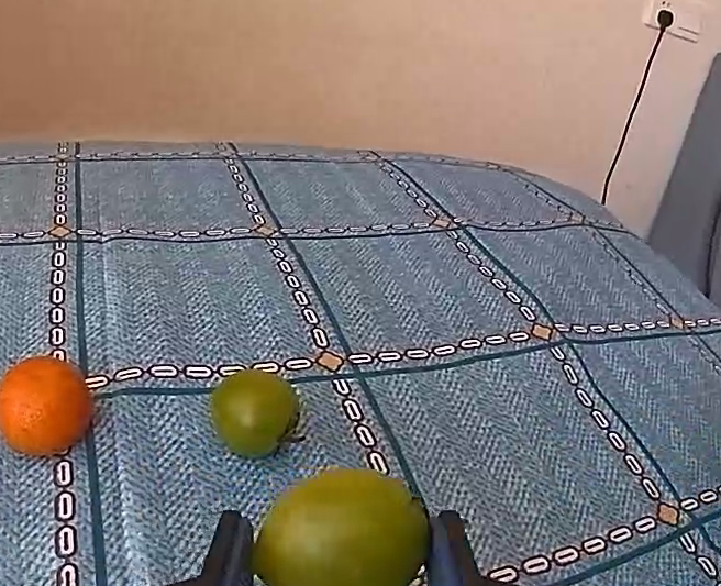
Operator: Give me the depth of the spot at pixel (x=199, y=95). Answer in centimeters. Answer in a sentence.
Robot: From the viewpoint of this photo, the spot at pixel (x=199, y=95) is 113.8cm away.
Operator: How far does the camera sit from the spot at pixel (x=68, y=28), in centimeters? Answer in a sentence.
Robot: Measured from the camera, the spot at pixel (x=68, y=28) is 99.3cm away.
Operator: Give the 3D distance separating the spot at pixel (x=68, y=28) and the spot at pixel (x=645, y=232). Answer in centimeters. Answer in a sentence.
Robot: Going straight from the spot at pixel (x=68, y=28) to the spot at pixel (x=645, y=232) covers 141.9cm.
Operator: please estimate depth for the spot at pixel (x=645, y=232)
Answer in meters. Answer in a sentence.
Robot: The z-distance from the camera to the spot at pixel (x=645, y=232) is 1.660m.
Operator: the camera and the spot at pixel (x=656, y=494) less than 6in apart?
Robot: nope
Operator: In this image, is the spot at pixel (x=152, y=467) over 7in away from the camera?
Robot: yep
